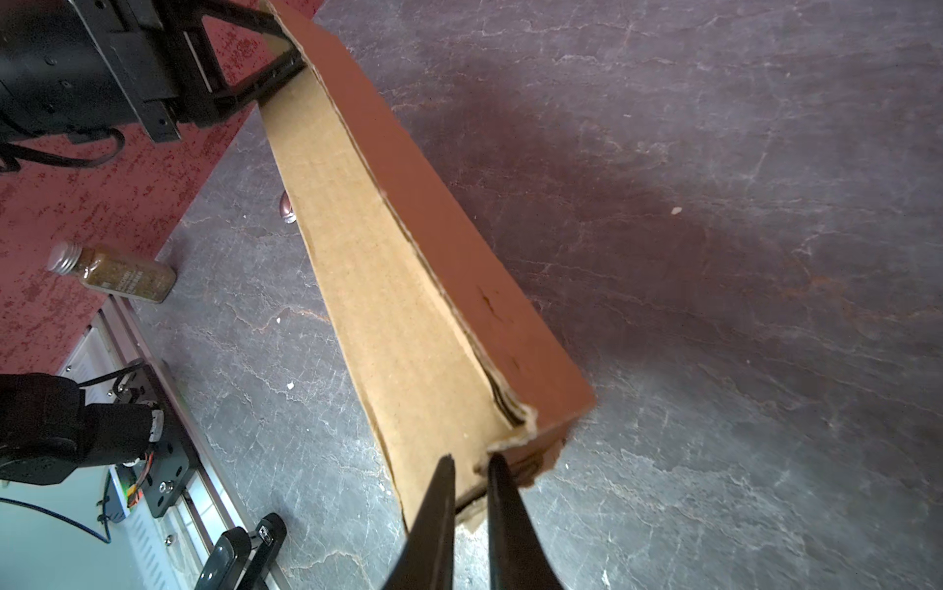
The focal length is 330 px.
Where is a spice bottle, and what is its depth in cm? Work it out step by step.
Position in the image: (114, 273)
Edges: (106, 292), (118, 251)
Span in the image = sqrt((118 - 106)^2 + (292 - 251)^2) = 43 px
Real span: about 5.4 cm
Distance from the camera = focal length * real span / span in the image = 330 * 5.4 / 43 = 41.4 cm
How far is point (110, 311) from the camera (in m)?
0.56
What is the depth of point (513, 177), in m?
0.33
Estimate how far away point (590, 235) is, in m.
0.28
